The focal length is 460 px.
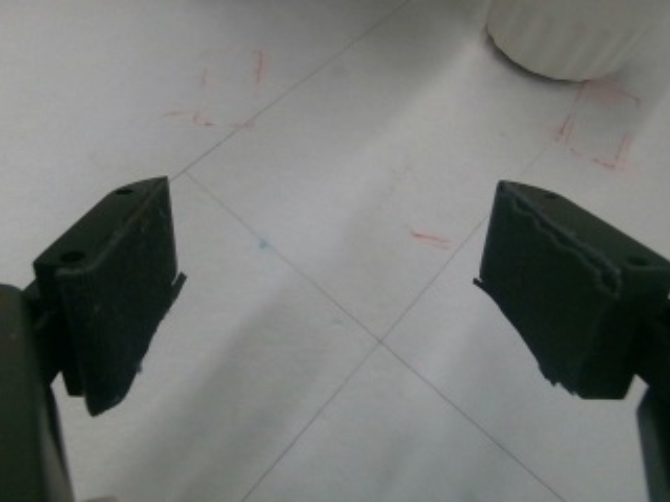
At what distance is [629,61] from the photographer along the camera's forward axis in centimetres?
21.2

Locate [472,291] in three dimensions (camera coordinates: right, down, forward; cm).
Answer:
(4.5, 1.4, 15.4)

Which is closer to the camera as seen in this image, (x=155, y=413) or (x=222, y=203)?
(x=155, y=413)

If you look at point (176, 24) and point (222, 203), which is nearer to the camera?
point (222, 203)

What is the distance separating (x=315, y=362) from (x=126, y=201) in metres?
0.074

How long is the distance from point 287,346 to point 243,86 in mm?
111

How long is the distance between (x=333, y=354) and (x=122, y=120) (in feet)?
0.400

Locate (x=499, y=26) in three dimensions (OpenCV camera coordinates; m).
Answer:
(0.068, -0.094, 0.195)

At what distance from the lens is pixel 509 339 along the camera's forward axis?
0.148m

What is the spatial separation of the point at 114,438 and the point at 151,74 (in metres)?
0.142

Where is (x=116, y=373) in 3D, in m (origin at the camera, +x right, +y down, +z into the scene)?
(-0.039, 0.022, 0.078)

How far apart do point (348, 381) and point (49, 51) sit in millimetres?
185

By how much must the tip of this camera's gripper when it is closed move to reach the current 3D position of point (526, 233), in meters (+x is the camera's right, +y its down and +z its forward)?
(0.042, 0.001, -0.014)

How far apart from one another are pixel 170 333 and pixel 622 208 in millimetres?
166

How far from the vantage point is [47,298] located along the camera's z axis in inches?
2.84

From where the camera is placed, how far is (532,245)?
9.2 cm

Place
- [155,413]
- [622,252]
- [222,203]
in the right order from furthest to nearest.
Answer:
[222,203], [155,413], [622,252]

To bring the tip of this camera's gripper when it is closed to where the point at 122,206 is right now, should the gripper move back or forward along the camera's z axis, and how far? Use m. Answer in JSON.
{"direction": "back", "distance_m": 0.018}

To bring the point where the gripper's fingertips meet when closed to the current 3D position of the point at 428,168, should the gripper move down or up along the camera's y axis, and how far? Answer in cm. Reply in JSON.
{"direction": "up", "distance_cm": 2.7}

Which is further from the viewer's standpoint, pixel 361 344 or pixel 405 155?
pixel 405 155

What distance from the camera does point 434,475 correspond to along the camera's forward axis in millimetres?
127

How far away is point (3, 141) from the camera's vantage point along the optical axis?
0.532 feet

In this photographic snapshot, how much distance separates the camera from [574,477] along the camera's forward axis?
0.429 feet

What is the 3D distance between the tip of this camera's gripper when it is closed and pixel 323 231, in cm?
5.1

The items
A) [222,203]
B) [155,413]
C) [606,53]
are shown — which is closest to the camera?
[155,413]

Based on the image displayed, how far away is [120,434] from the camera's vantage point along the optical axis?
122mm

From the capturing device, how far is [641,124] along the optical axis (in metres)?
0.196
